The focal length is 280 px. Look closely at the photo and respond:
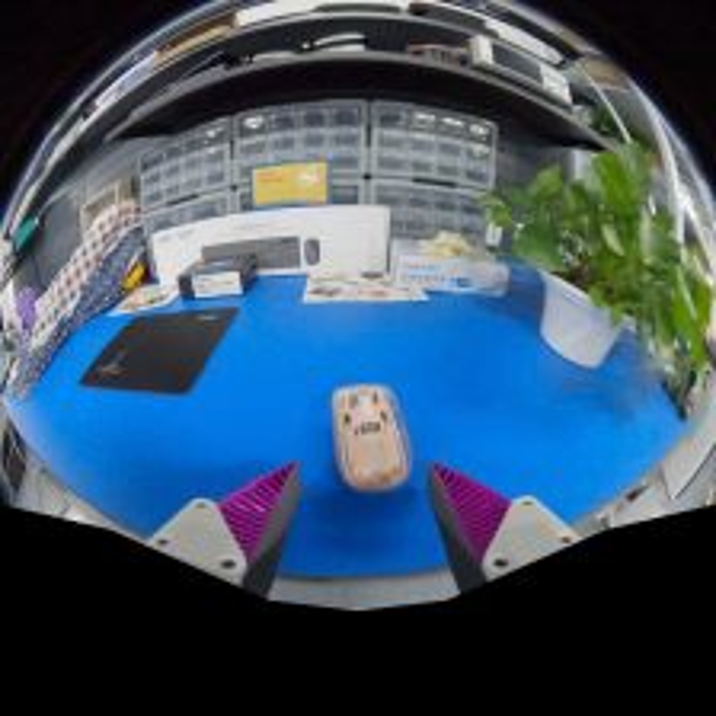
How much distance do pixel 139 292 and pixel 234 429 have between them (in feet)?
1.936

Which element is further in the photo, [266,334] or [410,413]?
[266,334]

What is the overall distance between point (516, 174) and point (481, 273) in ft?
1.532

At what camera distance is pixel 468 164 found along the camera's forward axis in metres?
0.466

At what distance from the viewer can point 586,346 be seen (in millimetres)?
297

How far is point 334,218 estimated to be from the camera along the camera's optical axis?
1.593 feet

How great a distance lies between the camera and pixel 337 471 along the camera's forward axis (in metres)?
0.207

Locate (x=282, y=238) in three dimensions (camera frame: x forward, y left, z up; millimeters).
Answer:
(502, 149, 234)

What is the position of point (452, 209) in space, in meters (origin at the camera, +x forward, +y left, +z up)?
(0.534, -0.208, 0.328)

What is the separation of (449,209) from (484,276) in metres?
0.190

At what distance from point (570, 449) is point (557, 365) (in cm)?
15.1

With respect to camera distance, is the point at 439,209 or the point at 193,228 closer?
the point at 193,228

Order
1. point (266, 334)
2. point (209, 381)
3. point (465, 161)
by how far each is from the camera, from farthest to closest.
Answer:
1. point (465, 161)
2. point (266, 334)
3. point (209, 381)

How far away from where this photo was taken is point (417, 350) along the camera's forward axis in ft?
1.127

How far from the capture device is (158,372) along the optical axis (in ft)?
0.971

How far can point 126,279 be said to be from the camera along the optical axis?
51.4 cm

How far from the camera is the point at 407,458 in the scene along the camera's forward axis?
21.0 centimetres

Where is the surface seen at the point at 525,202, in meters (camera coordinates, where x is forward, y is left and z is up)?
(0.334, -0.267, 0.246)

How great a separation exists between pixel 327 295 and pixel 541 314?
0.404 metres

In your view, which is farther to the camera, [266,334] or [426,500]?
[266,334]

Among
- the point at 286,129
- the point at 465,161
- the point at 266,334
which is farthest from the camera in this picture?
the point at 465,161

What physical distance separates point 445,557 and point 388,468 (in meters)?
0.082

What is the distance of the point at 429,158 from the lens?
0.463 metres
